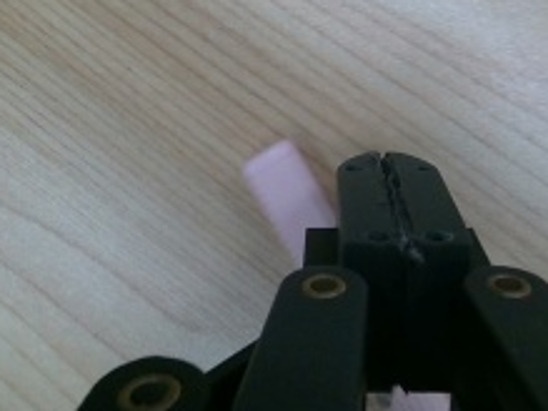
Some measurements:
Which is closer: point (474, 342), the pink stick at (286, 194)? point (474, 342)
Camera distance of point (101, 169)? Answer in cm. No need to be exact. ~13 cm
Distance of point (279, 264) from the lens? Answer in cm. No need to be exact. ~12 cm
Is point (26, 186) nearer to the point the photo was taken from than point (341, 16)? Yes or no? no
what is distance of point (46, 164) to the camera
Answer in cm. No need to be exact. ~13 cm
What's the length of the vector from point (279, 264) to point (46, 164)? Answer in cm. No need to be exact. ~6 cm
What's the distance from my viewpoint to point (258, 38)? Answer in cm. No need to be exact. ~11 cm
